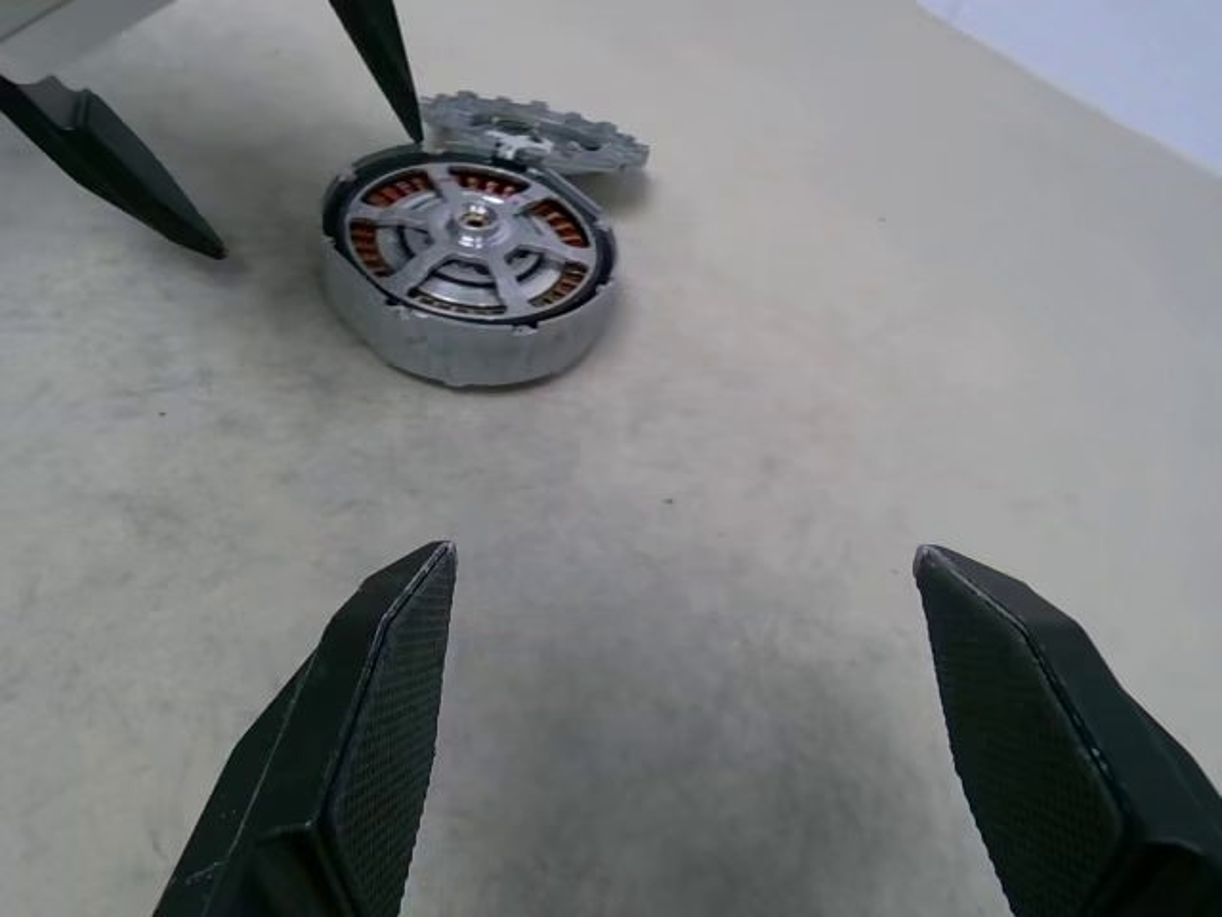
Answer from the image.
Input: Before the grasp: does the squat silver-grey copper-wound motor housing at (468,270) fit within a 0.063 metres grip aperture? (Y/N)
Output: N
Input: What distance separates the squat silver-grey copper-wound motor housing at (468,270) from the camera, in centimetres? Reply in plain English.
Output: The distance from the camera to the squat silver-grey copper-wound motor housing at (468,270) is 22.1 centimetres.
